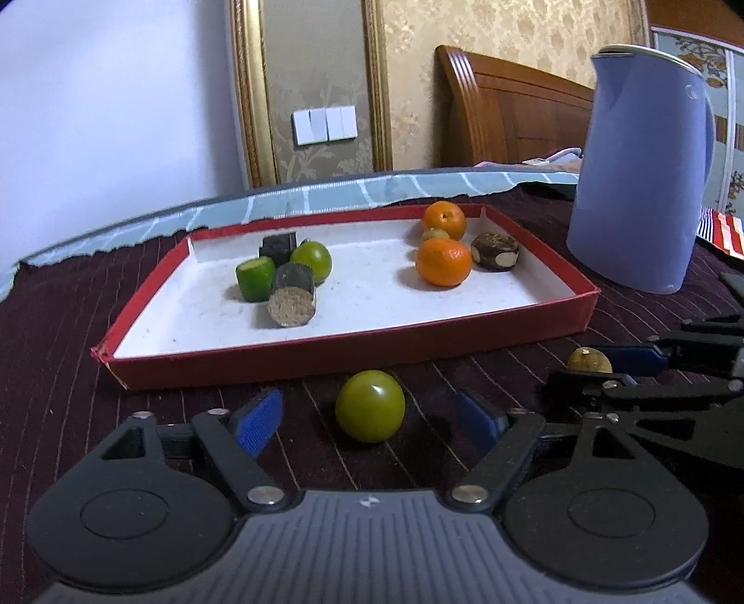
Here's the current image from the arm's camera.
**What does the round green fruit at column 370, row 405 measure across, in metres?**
0.032

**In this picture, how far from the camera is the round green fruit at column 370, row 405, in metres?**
0.147

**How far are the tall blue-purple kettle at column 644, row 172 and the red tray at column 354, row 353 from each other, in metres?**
0.285

